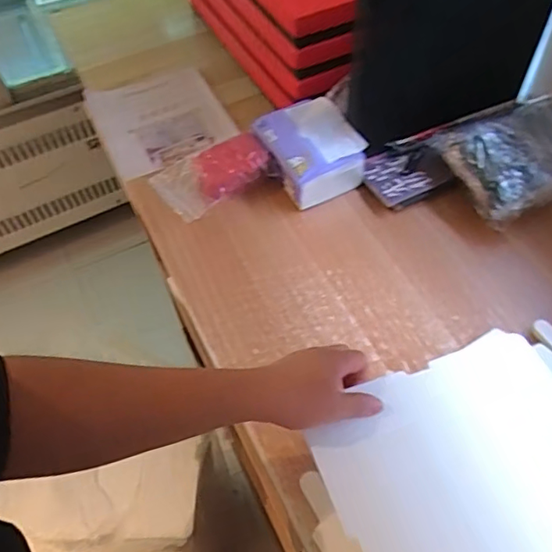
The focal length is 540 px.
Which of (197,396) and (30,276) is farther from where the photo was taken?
(30,276)

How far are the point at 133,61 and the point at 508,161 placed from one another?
0.719 m

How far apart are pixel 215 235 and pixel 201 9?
58.9cm

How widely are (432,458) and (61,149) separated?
125.7cm

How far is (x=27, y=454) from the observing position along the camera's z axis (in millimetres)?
372

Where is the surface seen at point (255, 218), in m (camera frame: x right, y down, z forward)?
(-0.025, -0.074, 0.696)

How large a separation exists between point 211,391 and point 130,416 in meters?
0.060

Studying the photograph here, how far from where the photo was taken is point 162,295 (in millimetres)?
1615

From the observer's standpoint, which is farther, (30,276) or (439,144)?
(30,276)

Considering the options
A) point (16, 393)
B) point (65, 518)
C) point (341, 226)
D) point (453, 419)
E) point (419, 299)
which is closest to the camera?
point (16, 393)

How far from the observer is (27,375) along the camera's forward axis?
366mm

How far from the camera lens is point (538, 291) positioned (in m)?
0.617

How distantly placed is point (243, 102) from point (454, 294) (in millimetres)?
523

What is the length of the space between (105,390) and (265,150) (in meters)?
0.425

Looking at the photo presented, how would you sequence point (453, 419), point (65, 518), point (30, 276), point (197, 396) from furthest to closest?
1. point (30, 276)
2. point (65, 518)
3. point (453, 419)
4. point (197, 396)

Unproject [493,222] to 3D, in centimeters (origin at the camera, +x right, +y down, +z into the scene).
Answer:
(26.9, -6.7, 65.1)

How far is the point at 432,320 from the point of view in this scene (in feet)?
2.015

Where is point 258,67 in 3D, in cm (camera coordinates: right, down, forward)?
(-3.4, -40.8, 107.1)

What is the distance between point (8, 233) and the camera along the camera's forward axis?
151.6cm

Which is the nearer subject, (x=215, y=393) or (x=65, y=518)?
(x=215, y=393)

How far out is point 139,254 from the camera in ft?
5.357

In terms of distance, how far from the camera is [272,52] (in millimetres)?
996

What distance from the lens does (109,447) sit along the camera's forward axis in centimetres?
39.3
